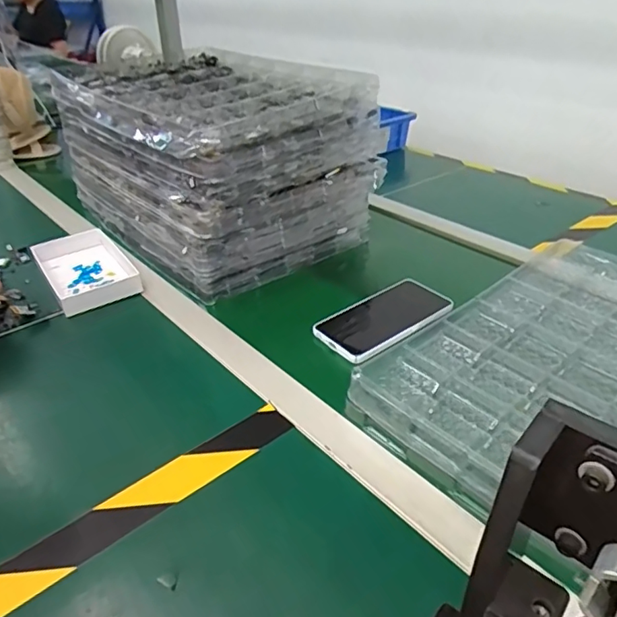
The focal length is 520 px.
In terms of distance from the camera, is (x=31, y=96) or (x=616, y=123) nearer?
(x=31, y=96)

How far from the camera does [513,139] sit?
1.929m

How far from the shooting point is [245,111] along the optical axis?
697 mm

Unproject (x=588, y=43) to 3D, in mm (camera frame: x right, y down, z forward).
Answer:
(861, -816, 1601)

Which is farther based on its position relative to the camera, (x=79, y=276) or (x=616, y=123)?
(x=616, y=123)

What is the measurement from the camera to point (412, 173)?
4.076 feet

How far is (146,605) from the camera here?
1.105 feet

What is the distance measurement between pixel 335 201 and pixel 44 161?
744 millimetres

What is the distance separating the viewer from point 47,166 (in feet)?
3.767

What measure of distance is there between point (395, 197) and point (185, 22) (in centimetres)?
72.2

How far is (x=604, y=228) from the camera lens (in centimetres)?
85.1

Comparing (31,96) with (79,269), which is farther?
(31,96)

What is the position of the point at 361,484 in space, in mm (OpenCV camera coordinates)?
(42, 141, 415)

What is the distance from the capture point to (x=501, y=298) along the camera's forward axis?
2.038 ft

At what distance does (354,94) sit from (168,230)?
31.2 cm

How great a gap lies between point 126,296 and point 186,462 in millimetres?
280

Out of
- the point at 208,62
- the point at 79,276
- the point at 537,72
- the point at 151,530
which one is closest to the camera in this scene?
the point at 151,530

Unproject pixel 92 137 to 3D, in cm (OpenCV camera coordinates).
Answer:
(-32.2, -25.4, 77.5)

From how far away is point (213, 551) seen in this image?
1.218ft

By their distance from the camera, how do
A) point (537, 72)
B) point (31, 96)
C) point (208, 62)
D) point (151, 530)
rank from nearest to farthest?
point (151, 530) < point (208, 62) < point (31, 96) < point (537, 72)

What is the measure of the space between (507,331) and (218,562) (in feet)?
1.226

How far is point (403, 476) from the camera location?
0.424 meters

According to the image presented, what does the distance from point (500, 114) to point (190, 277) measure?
1.600 meters
